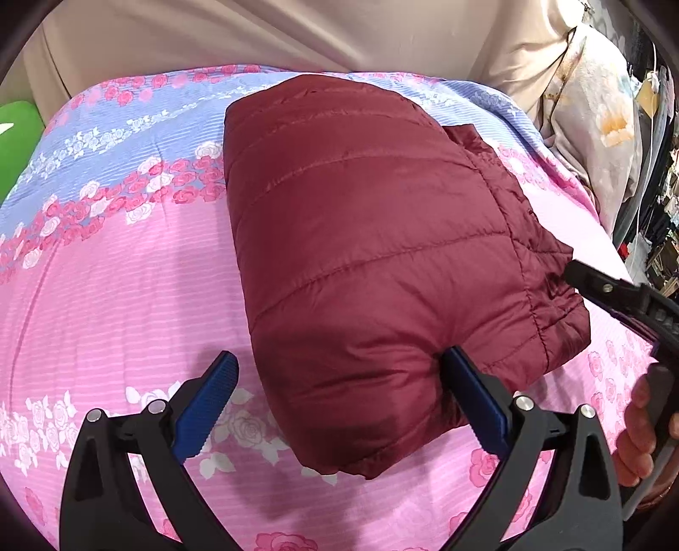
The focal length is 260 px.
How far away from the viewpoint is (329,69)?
0.412 meters

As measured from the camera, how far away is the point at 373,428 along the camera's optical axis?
0.270 feet

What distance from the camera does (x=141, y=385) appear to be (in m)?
0.123

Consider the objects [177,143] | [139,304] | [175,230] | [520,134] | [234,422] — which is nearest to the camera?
[234,422]

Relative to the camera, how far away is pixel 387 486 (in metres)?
0.106

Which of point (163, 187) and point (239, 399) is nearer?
point (239, 399)

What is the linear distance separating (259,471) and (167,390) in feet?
0.247

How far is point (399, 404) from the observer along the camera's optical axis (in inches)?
3.38

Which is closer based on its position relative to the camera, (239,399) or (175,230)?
(239,399)

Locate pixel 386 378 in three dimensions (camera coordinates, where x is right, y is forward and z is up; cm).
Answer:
(1.8, 8.8, -3.7)

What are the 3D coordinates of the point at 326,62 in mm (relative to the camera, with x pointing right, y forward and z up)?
(-23, 395, 431)

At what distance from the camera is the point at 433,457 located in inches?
4.63

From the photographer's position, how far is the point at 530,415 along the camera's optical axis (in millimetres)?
55

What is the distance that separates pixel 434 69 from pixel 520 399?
2.162 ft

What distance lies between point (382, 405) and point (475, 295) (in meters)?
0.067

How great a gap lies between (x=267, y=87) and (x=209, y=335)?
0.386 m

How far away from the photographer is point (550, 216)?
0.322 metres

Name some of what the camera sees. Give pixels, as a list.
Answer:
- beige sheet [254, 33]
